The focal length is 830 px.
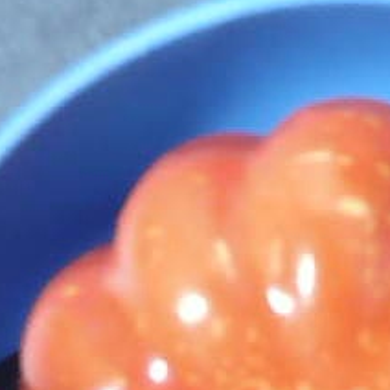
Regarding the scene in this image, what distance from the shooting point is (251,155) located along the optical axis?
0.09m

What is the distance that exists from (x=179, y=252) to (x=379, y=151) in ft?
0.07

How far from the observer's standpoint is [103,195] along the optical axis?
146 millimetres

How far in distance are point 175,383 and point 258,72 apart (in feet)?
0.22

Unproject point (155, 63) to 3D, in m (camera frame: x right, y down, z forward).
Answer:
(-0.006, -0.020, 0.129)

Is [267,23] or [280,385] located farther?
[267,23]

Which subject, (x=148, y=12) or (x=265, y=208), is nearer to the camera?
(x=265, y=208)

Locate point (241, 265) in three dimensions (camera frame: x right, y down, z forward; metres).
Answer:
(0.004, 0.007, 0.081)

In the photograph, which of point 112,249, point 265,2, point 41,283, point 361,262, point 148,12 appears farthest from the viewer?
point 148,12

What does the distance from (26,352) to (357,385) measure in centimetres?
3.7

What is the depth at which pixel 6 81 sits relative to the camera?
19.2cm

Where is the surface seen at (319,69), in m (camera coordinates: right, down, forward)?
(0.020, -0.021, 0.137)

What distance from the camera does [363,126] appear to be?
0.276 ft

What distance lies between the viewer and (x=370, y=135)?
0.08 metres

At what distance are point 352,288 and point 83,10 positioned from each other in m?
0.13

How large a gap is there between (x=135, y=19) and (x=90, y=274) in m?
0.10

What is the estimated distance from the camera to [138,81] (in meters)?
0.13

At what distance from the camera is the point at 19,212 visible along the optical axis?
0.14 meters

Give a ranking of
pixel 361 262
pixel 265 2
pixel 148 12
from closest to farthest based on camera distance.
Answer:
pixel 361 262, pixel 265 2, pixel 148 12

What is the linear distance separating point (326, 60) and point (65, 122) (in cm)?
4.2

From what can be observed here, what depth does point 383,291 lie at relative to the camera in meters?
0.08

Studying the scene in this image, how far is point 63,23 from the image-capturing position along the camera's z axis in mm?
190

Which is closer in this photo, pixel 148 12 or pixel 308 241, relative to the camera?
pixel 308 241
